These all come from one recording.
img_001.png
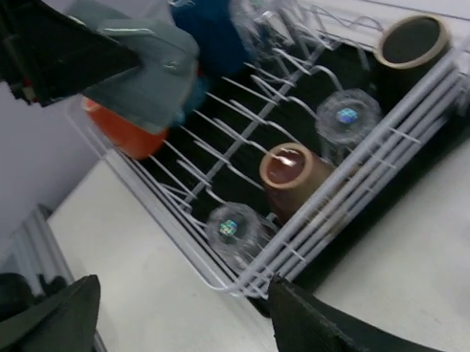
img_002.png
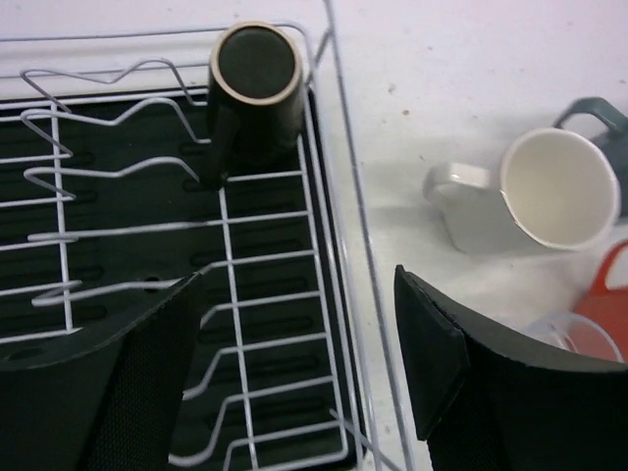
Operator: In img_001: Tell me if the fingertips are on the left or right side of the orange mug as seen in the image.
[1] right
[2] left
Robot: [1]
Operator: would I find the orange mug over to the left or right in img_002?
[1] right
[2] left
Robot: [1]
